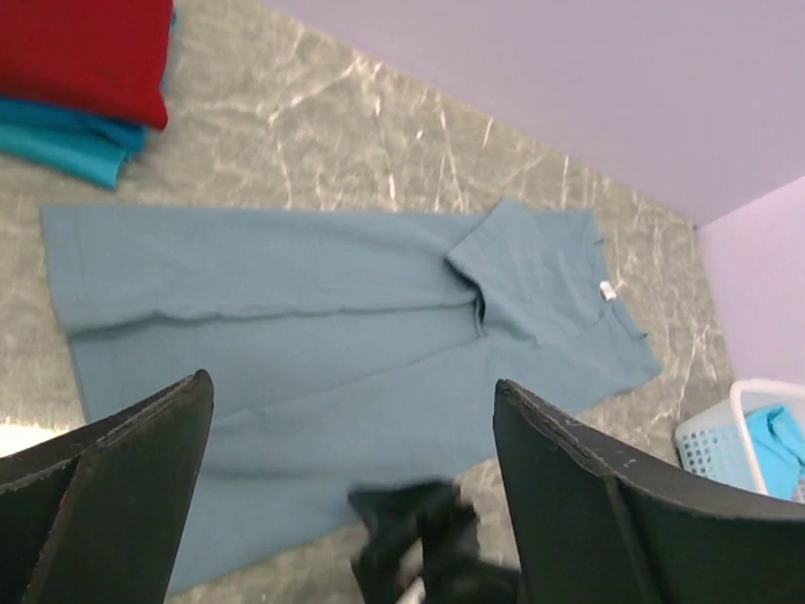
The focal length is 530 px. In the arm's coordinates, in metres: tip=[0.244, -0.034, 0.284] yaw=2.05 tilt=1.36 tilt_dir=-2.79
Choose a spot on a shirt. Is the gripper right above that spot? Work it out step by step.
Shirt: at (333, 323)
Spot straight below the gripper: (166, 497)
Error right in the image ~ 0.117 m
Error up in the image ~ 0.161 m
Image right, in the arm's axes = (cos(yaw), sin(yaw)) = (cos(2.05), sin(2.05)) = (-0.461, 0.887)
Image up, in the arm's axes = (-sin(yaw), cos(yaw)) = (-0.887, -0.461)
Move = error right * image right + error up * image up = 0.117 * (-0.461, 0.887) + 0.161 * (-0.887, -0.461) = (-0.197, 0.030) m
Target = tip + move = (0.244, -0.034) + (-0.197, 0.030) = (0.047, -0.004) m
Distance to move = sqrt((-0.197)**2 + 0.030**2) = 0.199 m
Lined up (within 0.02 m)? 0.199 >= 0.02, so no
